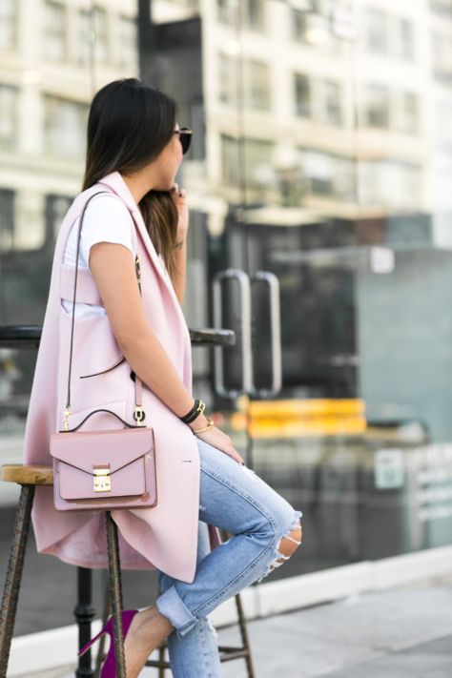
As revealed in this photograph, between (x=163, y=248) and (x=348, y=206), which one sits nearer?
(x=163, y=248)

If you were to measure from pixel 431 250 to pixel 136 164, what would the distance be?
198 inches

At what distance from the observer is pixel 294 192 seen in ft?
25.1

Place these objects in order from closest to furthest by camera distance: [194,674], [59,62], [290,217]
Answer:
[194,674] → [59,62] → [290,217]

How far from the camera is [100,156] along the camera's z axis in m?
3.91

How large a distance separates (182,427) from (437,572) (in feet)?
16.4

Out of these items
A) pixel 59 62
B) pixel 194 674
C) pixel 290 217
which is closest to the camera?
pixel 194 674

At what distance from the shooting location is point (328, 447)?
7747mm

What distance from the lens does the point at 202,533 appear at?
4.14 m

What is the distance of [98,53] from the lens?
6.37 m

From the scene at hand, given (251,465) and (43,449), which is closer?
(43,449)

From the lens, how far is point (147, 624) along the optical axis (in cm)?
380

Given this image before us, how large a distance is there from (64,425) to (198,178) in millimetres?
3528

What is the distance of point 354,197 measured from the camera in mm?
8059

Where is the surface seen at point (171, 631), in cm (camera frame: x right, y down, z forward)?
(-13, 69, 382)

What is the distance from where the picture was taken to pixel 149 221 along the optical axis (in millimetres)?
4110

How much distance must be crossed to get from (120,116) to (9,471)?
87 centimetres

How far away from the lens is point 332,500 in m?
7.74

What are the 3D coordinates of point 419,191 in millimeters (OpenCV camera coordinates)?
(1017, -779, 8570)

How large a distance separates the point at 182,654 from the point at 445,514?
16.4ft

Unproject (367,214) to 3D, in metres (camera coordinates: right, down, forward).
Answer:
(0.71, -0.63, 8.15)

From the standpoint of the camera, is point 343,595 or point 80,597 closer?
point 80,597

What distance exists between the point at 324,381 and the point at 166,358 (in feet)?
13.6
